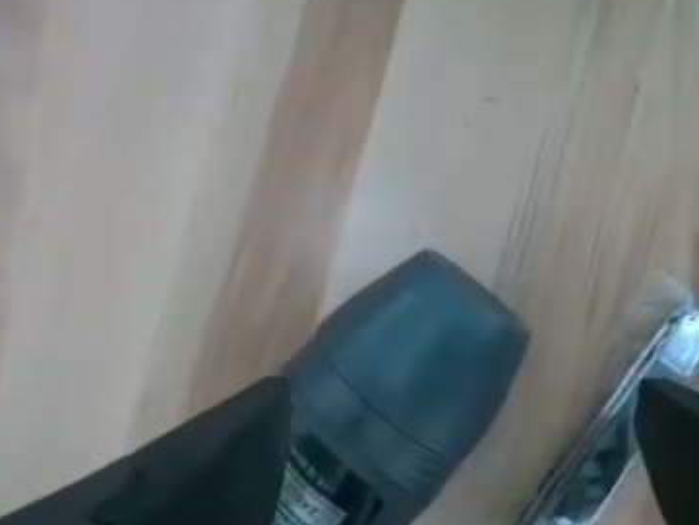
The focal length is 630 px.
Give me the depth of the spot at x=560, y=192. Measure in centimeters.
16.2 centimeters.
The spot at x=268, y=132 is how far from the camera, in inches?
7.0 inches.
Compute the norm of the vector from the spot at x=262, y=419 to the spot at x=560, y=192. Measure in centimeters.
10.8 centimeters.
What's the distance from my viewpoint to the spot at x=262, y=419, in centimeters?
8.9 centimeters.
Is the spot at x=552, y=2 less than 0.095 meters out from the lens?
No.
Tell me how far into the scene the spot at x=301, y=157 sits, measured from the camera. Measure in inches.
7.0 inches.
